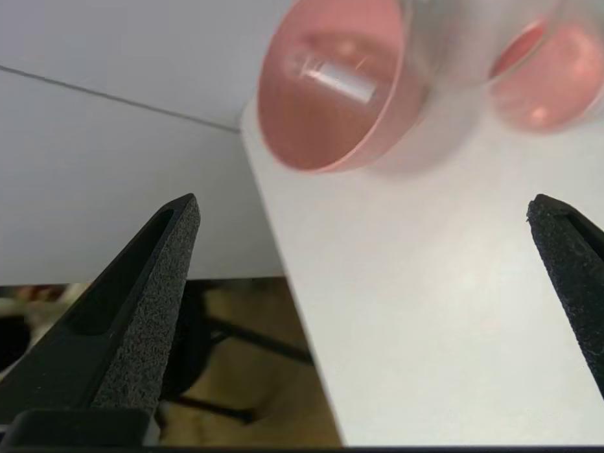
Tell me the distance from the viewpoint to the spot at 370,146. about 285 millimeters
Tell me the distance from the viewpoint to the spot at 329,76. about 330 millimeters
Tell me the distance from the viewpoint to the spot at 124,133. about 479 millimeters
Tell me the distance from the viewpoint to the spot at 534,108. about 266 millimeters
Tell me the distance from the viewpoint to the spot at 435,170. about 320 millimeters
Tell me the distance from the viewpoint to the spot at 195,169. about 576 millimeters
